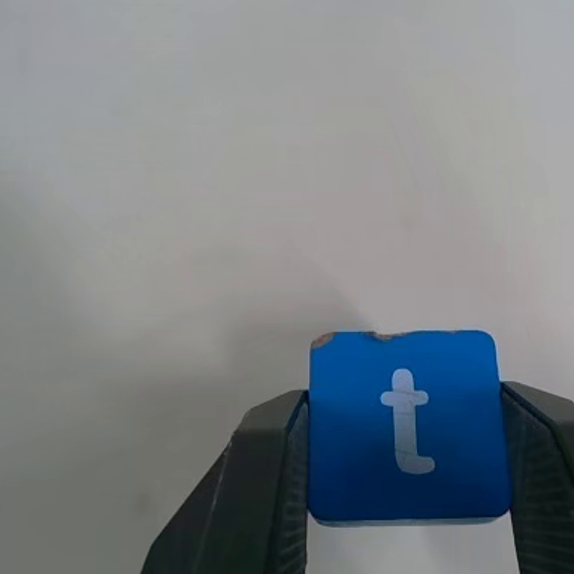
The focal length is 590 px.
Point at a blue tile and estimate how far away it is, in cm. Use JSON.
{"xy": [407, 437], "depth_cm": 9.3}
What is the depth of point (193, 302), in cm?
12.6
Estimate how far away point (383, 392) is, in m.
0.096
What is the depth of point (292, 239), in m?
0.135
